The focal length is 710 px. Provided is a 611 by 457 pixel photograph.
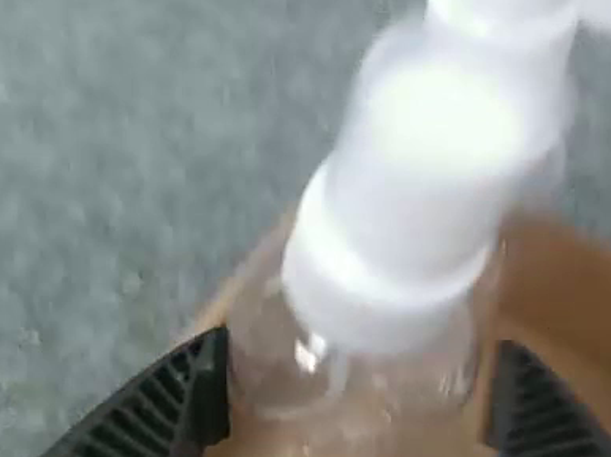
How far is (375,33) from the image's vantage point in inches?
11.08

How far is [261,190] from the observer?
0.238m

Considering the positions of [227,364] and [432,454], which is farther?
[432,454]

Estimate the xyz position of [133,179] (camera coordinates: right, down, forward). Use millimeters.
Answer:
(-57, -16, 239)

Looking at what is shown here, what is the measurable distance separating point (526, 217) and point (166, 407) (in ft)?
0.347

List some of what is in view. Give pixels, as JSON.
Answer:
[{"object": "clear bottle", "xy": [344, 394]}]

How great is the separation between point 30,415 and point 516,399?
5.43 inches

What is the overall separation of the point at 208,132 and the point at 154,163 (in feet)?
0.074

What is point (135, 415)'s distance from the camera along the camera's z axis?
0.104m

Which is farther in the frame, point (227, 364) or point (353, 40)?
point (353, 40)

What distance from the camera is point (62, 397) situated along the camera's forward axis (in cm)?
19.8

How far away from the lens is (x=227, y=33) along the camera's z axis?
0.279 m

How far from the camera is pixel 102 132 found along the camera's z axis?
0.821 feet

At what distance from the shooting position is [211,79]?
26.5 centimetres

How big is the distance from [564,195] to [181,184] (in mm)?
129

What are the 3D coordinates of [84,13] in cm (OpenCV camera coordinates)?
(-8.7, -8.5, 28.4)

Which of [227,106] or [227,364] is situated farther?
[227,106]

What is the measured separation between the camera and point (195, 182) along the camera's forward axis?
0.239 meters
